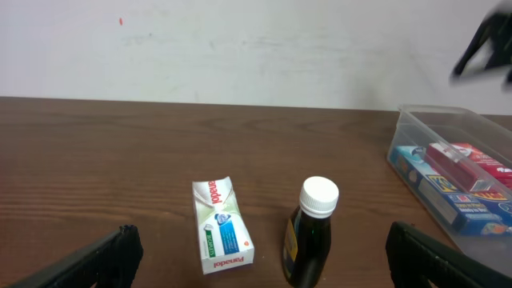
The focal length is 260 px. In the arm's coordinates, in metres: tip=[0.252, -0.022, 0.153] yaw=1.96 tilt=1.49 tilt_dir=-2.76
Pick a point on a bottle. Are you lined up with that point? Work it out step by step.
Bottle: pixel (306, 247)
Going straight down, the gripper lands: below the image
Error right in the image ≈ 0.054 m
Error up in the image ≈ 0.081 m
Image right, in the arm's axes = (cos(yaw), sin(yaw)) = (cos(1.96), sin(1.96)) = (-0.379, 0.925)
Image up, in the arm's axes = (-sin(yaw), cos(yaw)) = (-0.925, -0.379)
Move = error right × image right + error up × image up = 0.054 × (-0.379, 0.925) + 0.081 × (-0.925, -0.379) = (-0.095, 0.019) m
New position = tip + move = (0.252, -0.022) + (-0.095, 0.019) = (0.157, -0.003) m
Distance to move = √((-0.095)² + 0.019²) = 0.097 m
Lined up (within 0.02 m)? 0.097 ≥ 0.02, so no
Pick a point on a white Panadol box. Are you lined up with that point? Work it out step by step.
White Panadol box: pixel (226, 248)
Going straight down, the gripper lands: below the image
Error right in the image ≈ -0.015 m
Error up in the image ≈ 0.097 m
Image right, in the arm's axes = (cos(yaw), sin(yaw)) = (cos(1.96), sin(1.96)) = (-0.379, 0.925)
Image up, in the arm's axes = (-sin(yaw), cos(yaw)) = (-0.925, -0.379)
Move = error right × image right + error up × image up = -0.015 × (-0.379, 0.925) + 0.097 × (-0.925, -0.379) = (-0.084, -0.051) m
New position = tip + move = (0.252, -0.022) + (-0.084, -0.051) = (0.168, -0.073) m
Distance to move = √((-0.084)² + (-0.051)²) = 0.098 m
Lined up (within 0.02 m)? 0.098 ≥ 0.02, so no
